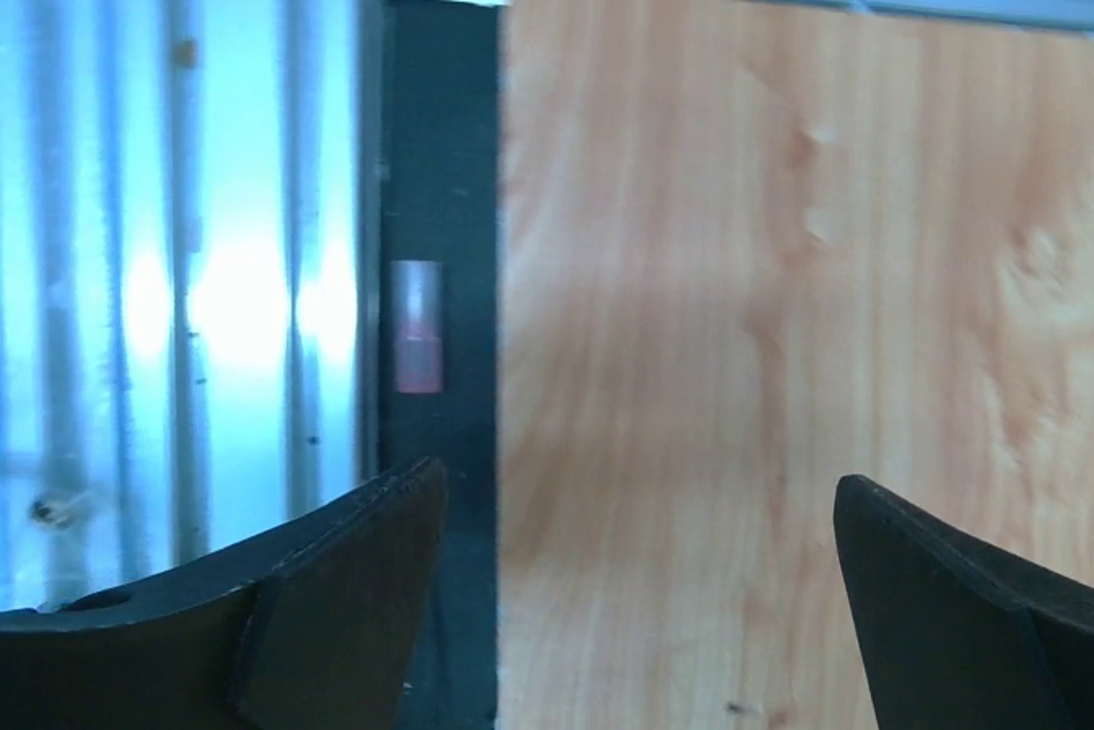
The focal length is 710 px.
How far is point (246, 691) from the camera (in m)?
0.074
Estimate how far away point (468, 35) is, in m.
0.196
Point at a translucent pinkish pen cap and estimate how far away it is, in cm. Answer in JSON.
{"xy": [414, 272], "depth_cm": 19.8}
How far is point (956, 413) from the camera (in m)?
0.220
